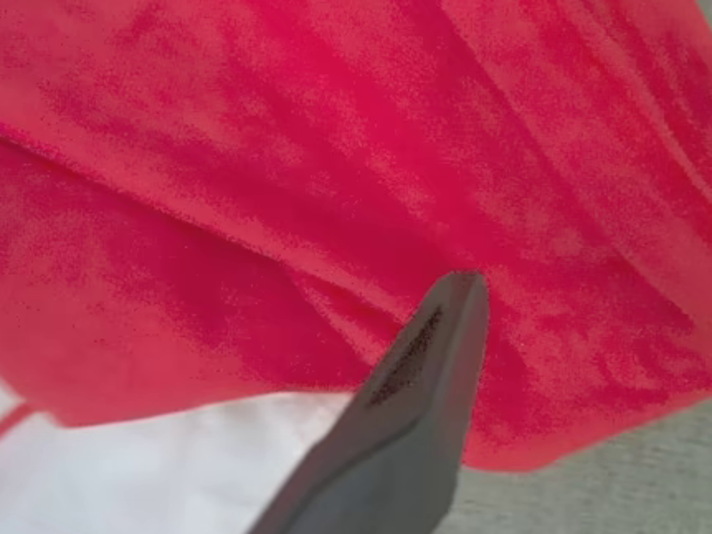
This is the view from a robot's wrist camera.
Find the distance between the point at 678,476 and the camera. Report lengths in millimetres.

approximately 157 millimetres

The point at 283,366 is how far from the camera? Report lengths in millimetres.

approximately 165 millimetres

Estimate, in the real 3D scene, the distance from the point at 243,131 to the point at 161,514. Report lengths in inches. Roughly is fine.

approximately 3 inches

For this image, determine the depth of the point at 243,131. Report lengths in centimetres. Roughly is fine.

approximately 16 centimetres

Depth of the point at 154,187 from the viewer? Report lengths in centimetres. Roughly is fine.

approximately 16 centimetres

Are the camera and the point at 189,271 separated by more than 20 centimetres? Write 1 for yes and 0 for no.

0

